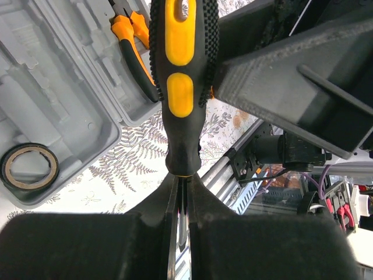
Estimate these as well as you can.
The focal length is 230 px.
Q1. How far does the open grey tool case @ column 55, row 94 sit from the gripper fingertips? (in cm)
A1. ~16.3 cm

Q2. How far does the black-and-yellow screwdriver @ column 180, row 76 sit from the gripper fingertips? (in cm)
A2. ~8.1 cm

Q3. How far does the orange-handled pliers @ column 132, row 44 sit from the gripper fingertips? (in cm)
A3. ~19.4 cm

